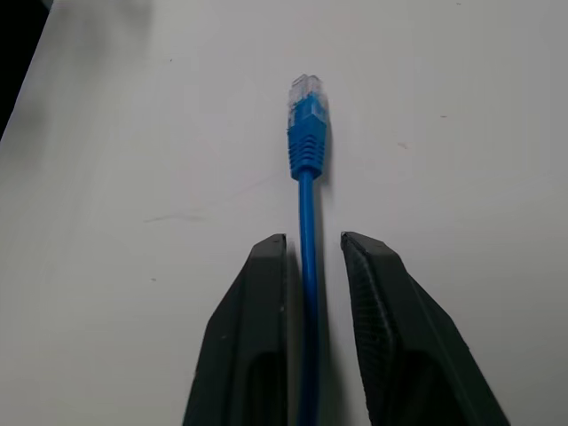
- please estimate depth for the spot at pixel (311, 196)
Options: 76.6 cm | 39.8 cm | 10.8 cm | 20.7 cm
- 10.8 cm
- Compute the depth of the spot at pixel (337, 316) in camera coordinates.
Options: 2.3 cm | 19.2 cm | 4.7 cm | 9.5 cm
- 9.5 cm
- Quick one: the spot at pixel (316, 293) or the spot at pixel (59, 119), which is farther out from the camera?
Options: the spot at pixel (59, 119) | the spot at pixel (316, 293)
- the spot at pixel (59, 119)
- Depth to the spot at pixel (321, 133), please.
Options: 50.6 cm | 30.9 cm | 18.8 cm | 11.5 cm
- 11.5 cm
- how far is it the spot at pixel (361, 388) to the spot at pixel (78, 62)
Options: 29.6 cm | 19.7 cm
- 19.7 cm
